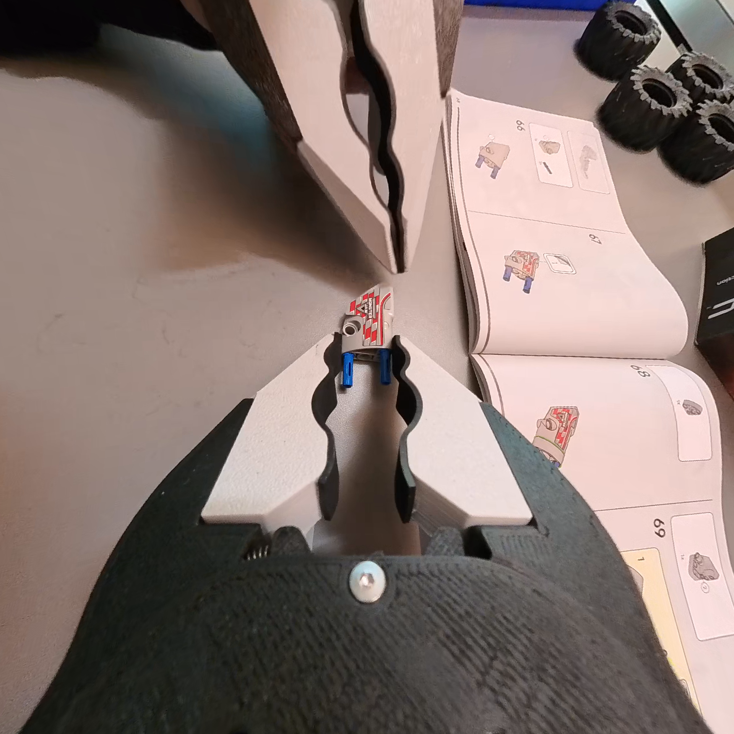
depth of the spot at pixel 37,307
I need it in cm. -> 13.5 cm
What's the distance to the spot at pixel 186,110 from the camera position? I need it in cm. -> 17.8 cm
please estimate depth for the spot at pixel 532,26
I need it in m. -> 0.264 m
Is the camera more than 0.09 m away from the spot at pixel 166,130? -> yes
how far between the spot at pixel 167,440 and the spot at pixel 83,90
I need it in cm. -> 20.0 cm
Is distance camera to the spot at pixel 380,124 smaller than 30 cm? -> yes
